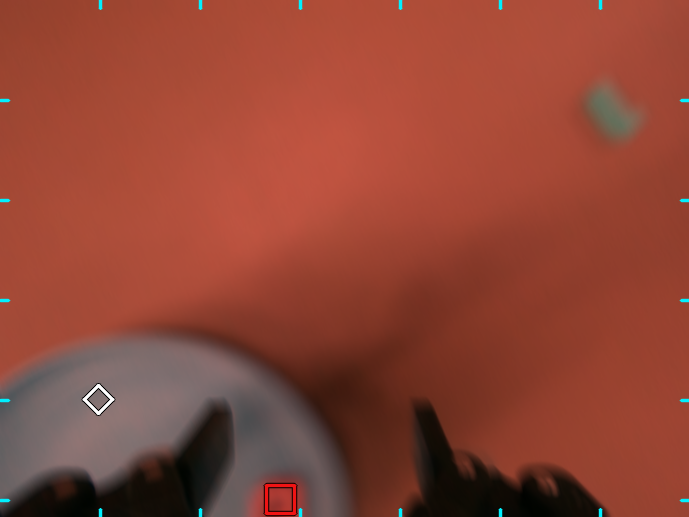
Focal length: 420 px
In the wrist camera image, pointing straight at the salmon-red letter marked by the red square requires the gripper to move down.
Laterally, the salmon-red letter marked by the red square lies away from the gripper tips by 26 millimeters left.
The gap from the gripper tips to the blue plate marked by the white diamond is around 130 millimeters.
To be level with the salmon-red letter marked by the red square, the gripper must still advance 50 millimeters.
